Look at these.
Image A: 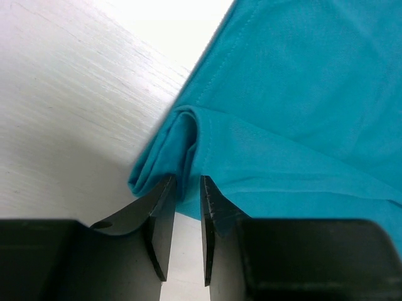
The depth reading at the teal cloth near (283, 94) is 168 millimeters.
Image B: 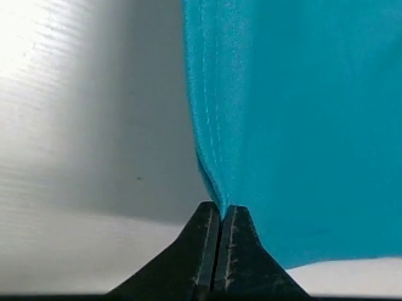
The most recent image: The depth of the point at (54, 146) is 242 millimeters.
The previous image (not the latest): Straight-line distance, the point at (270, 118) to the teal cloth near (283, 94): 18 millimeters.
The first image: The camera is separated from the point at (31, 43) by 115 millimeters.
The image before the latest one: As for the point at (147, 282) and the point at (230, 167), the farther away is the point at (230, 167).
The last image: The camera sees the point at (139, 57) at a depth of 259 millimeters.
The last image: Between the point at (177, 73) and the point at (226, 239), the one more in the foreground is the point at (226, 239).
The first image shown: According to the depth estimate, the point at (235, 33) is 143 millimeters from the camera.
